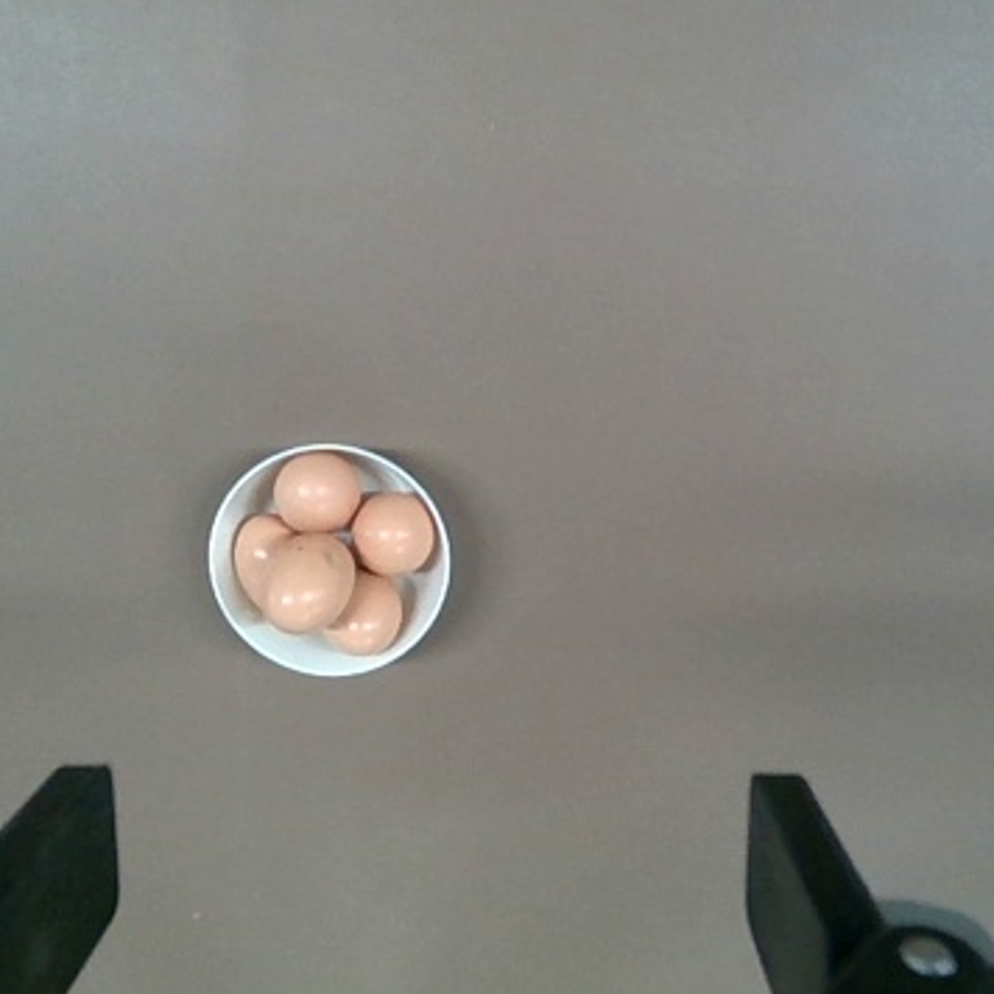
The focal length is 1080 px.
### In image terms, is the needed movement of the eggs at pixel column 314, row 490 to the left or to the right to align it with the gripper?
Right

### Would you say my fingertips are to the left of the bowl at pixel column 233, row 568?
No

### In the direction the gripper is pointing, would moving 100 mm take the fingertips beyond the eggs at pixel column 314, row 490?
No

